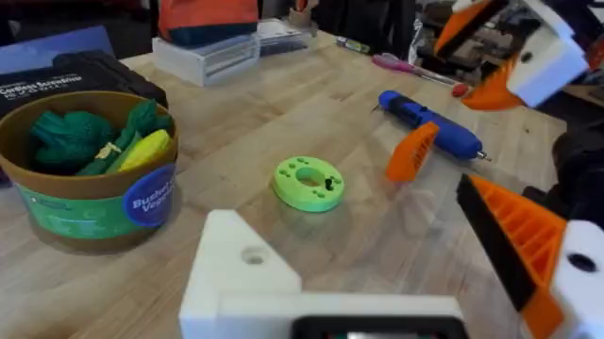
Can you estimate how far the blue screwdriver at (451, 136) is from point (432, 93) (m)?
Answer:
Close to 0.269 meters.
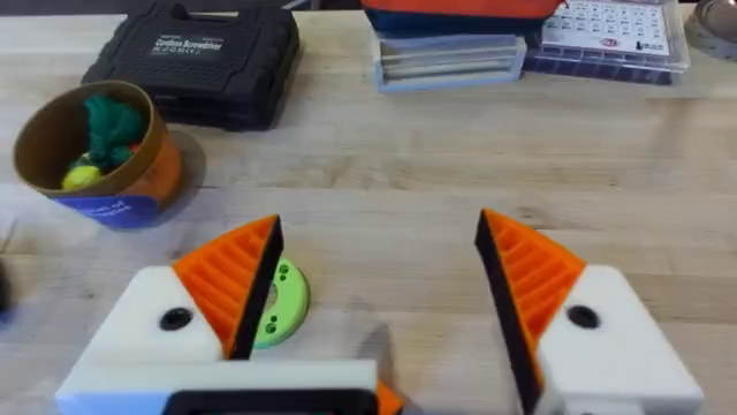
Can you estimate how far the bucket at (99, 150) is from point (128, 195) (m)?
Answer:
Close to 0.050 meters.
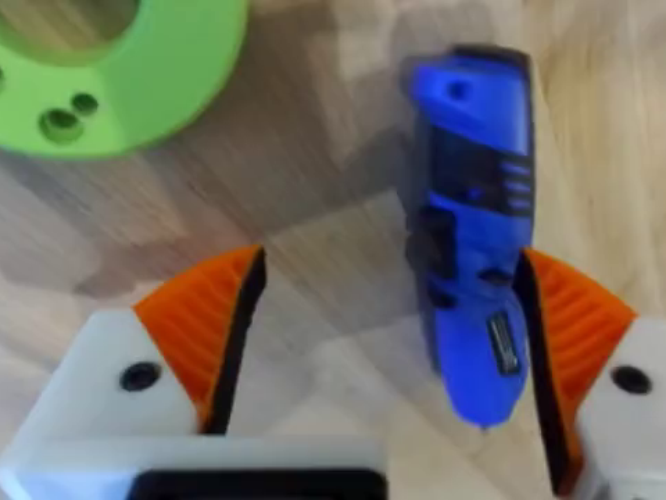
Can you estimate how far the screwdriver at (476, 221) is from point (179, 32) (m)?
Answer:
Close to 0.118 meters.
